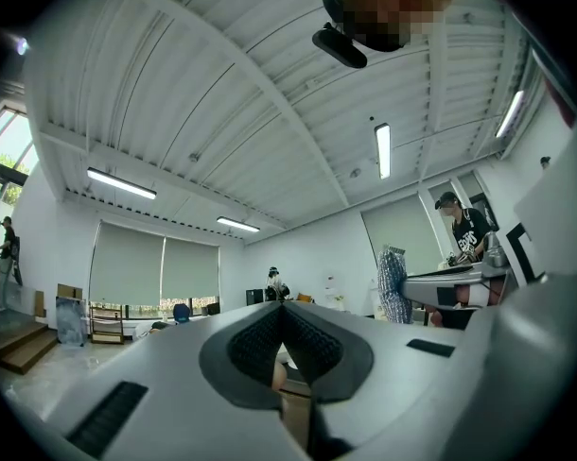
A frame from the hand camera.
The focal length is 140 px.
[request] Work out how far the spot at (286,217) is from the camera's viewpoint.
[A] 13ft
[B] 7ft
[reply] [A]
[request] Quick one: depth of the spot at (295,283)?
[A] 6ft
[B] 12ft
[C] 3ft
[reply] [B]
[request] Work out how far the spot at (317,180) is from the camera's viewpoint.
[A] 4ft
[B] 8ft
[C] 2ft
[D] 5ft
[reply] [B]
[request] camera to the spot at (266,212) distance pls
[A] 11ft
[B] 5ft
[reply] [A]
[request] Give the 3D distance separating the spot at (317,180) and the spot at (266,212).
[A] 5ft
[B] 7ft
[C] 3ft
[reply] [A]
